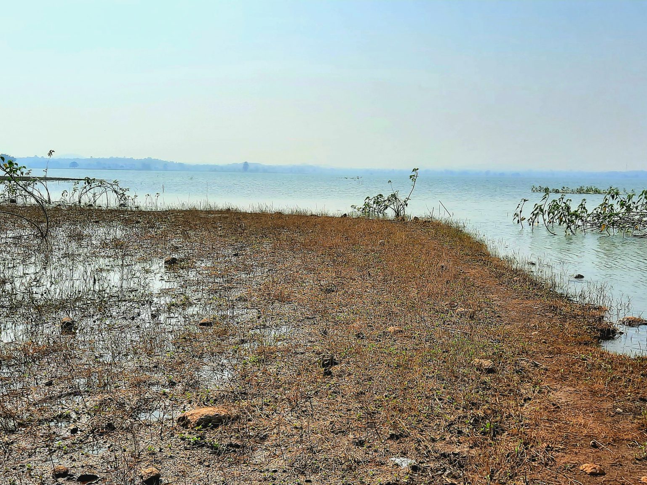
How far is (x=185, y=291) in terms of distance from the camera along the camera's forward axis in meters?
9.47

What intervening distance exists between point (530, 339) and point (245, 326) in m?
4.10

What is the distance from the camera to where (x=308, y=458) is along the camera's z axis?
4104 mm

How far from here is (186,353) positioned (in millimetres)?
6291

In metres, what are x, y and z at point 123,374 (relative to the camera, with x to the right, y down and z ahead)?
(-2.20, 1.45, 5.53)

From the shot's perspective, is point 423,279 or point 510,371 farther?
point 423,279

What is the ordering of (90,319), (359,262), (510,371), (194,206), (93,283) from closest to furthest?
(510,371) < (90,319) < (93,283) < (359,262) < (194,206)

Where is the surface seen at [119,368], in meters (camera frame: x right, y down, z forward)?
(-2.32, 1.43, 5.71)

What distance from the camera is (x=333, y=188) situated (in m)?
71.4

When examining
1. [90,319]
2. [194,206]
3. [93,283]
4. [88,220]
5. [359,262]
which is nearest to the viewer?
[90,319]

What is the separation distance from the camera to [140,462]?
12.7 ft

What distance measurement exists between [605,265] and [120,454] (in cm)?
1503

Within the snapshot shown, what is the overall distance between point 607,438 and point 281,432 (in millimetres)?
2897

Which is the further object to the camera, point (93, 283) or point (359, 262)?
point (359, 262)

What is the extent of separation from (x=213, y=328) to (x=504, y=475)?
448 cm

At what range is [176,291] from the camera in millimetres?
9426

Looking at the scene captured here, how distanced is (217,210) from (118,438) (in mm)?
22280

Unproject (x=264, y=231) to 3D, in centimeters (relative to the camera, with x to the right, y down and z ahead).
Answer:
(-209, -39, 1782)

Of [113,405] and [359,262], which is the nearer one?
[113,405]

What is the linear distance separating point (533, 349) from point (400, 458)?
3627 mm

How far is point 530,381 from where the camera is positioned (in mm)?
5965

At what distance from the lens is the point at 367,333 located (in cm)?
729

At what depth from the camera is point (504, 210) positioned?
3707cm
